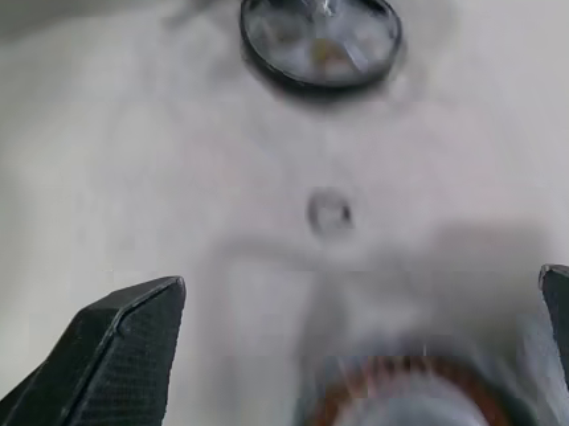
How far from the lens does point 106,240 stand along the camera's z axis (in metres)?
0.221

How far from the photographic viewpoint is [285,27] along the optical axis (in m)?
0.267

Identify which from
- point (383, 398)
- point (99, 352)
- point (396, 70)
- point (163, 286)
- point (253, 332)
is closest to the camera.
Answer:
point (99, 352)

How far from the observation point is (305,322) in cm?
20.4

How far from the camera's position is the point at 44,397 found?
6.2 cm

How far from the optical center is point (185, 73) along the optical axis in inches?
10.78

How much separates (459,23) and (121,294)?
10.88 inches

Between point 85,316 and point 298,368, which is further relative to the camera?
point 298,368

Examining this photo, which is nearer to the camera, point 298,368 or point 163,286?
point 163,286

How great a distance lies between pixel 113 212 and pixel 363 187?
0.360 feet

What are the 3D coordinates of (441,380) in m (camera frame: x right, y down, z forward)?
(0.052, 0.056, 0.167)

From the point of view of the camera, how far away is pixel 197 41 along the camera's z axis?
0.939 ft

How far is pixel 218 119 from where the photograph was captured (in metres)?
0.258

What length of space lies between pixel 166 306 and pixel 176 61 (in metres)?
0.210

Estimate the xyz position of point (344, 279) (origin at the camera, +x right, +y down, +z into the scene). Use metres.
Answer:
(0.025, 0.028, 0.214)

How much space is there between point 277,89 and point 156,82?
60 mm

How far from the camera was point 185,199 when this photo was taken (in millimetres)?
232

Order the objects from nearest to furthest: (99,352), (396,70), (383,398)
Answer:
(99,352) < (383,398) < (396,70)

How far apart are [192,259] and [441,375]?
108mm

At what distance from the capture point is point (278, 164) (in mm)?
244

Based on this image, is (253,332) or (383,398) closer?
(383,398)

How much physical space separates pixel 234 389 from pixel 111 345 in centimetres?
12.7

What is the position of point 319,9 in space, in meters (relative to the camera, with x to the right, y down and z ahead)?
(0.018, -0.101, 0.268)
